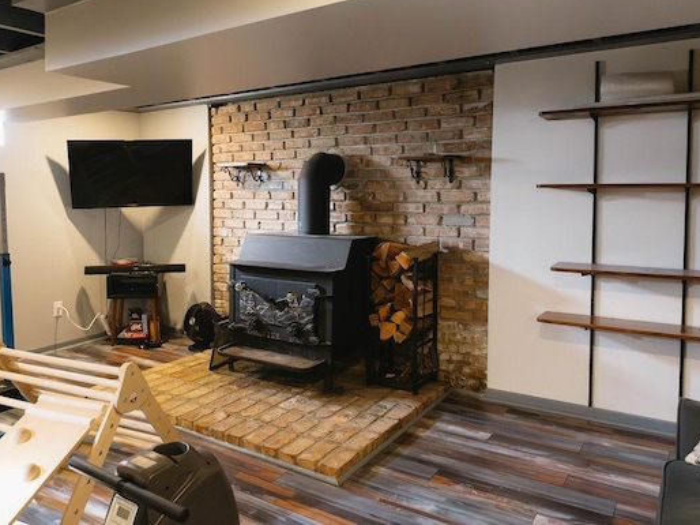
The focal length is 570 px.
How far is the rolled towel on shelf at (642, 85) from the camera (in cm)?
293.8
